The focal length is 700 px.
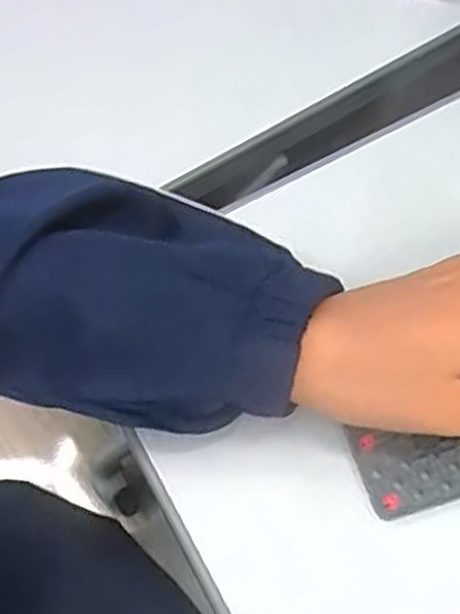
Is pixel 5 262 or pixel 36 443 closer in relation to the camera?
pixel 5 262

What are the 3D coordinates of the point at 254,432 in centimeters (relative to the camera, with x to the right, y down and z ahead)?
(1.0, 5.4, 30.6)

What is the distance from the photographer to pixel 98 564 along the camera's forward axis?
41.5 cm

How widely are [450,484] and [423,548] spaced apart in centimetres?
2.8

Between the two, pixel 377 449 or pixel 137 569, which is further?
pixel 137 569

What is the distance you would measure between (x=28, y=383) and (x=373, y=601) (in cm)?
16.7

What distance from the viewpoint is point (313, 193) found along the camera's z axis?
38.0cm

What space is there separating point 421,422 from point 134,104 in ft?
3.328

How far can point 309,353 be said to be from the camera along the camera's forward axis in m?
0.266

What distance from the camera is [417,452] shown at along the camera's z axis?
302 millimetres

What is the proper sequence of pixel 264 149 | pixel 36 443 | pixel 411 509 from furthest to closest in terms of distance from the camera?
pixel 36 443 > pixel 264 149 > pixel 411 509

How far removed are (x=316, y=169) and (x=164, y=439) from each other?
0.168 meters

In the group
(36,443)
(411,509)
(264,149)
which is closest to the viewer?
(411,509)

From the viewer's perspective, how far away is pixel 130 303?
0.276m

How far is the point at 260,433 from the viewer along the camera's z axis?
30.6 centimetres

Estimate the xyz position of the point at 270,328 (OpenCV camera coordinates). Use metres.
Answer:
(0.015, 0.008, 0.268)

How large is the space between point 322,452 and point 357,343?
5.8cm

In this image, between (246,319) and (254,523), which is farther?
(254,523)

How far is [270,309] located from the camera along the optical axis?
0.272 m

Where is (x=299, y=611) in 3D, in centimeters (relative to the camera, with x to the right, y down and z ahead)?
(2.8, 12.4, 29.4)

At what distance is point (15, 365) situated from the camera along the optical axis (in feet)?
0.987

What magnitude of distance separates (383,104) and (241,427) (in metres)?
0.234

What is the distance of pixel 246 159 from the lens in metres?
0.386
